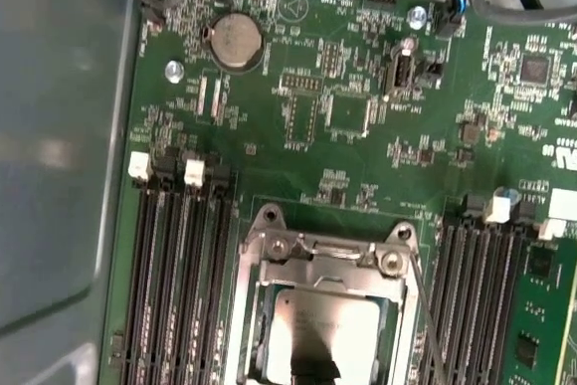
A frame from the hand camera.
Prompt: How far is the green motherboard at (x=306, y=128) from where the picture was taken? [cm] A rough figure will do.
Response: Roughly 16 cm.

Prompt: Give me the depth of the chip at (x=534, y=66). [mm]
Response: Roughly 161 mm from the viewpoint.

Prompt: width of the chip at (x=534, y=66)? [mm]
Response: My estimate is 12 mm.

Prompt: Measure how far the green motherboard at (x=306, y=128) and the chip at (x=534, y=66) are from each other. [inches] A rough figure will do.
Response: It's about 4 in.

